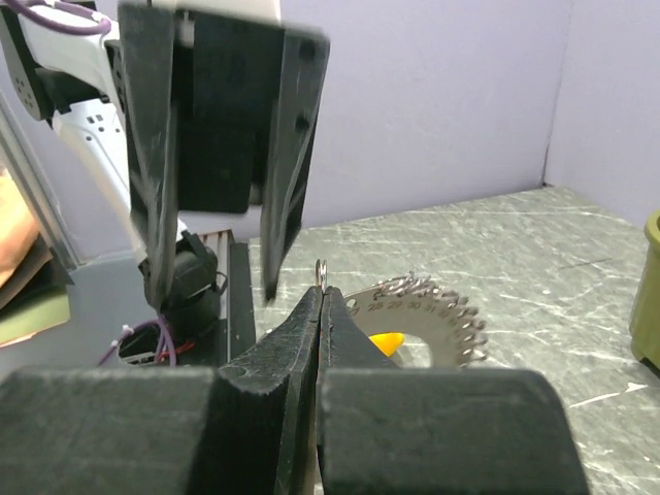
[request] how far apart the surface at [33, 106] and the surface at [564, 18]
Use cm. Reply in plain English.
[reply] In the real scene, the surface at [33, 106] and the surface at [564, 18] are separated by 89.3 cm, point to point.
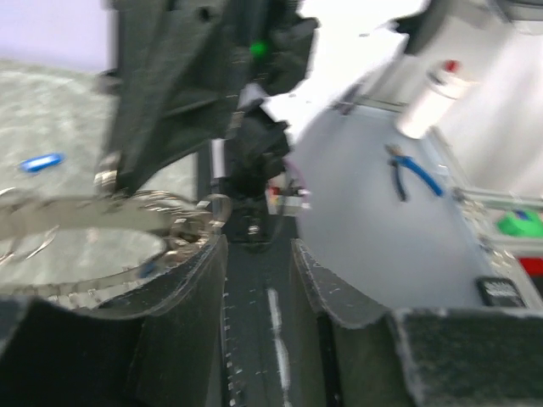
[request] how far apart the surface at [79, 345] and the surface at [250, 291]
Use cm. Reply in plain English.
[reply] In the real scene, the surface at [79, 345] and the surface at [250, 291] are separated by 40.3 cm, point to point.
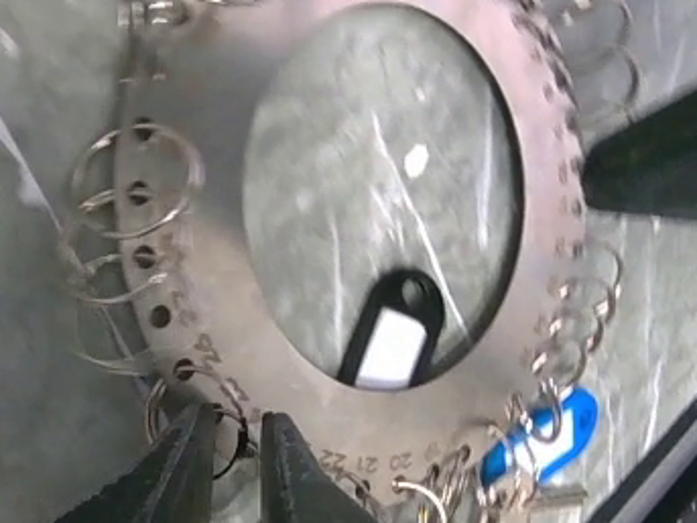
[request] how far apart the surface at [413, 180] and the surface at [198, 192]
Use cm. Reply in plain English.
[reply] In the real scene, the surface at [413, 180] and the surface at [198, 192] are separated by 6.0 cm, point to point.
